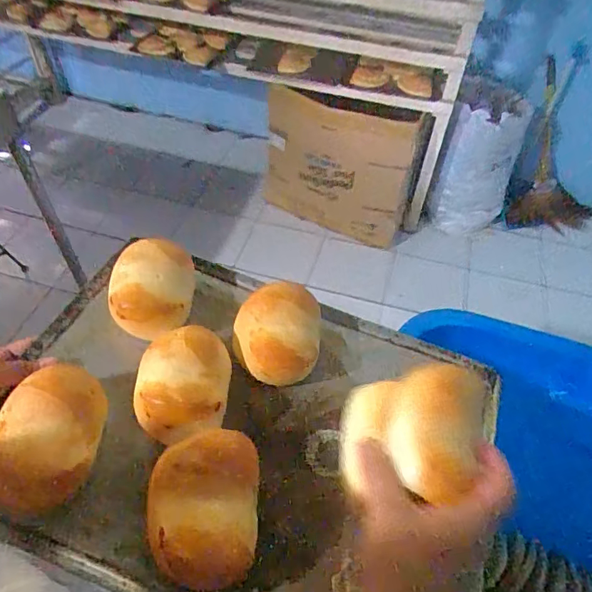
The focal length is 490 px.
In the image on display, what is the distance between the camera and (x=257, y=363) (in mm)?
484

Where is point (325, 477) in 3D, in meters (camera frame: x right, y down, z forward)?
(0.027, 0.165, 0.441)

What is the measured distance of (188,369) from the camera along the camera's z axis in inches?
17.74

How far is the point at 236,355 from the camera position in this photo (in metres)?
0.501

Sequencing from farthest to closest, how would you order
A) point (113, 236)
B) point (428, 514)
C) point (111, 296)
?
point (113, 236)
point (111, 296)
point (428, 514)

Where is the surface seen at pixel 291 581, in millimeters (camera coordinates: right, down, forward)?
(-4, 225, 384)

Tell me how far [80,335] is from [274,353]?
20.4 centimetres

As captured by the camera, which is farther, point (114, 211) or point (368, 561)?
point (114, 211)

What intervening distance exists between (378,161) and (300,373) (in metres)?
1.493

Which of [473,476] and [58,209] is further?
[58,209]

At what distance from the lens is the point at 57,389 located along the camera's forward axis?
418mm

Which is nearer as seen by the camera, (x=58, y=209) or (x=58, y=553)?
(x=58, y=553)

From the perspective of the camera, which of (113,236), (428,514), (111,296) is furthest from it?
(113,236)

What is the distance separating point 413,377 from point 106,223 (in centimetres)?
35.1

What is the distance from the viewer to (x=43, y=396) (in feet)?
1.345

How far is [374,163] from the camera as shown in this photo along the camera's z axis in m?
1.823

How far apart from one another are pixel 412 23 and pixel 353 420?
1.314 meters

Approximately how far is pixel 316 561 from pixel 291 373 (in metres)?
0.166

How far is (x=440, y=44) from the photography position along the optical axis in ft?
4.829

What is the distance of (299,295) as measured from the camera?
50.4 cm

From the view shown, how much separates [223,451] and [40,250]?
0.322 meters

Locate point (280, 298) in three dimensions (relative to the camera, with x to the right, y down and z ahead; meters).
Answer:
(-0.017, 0.002, 0.511)

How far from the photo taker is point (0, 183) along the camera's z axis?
490mm
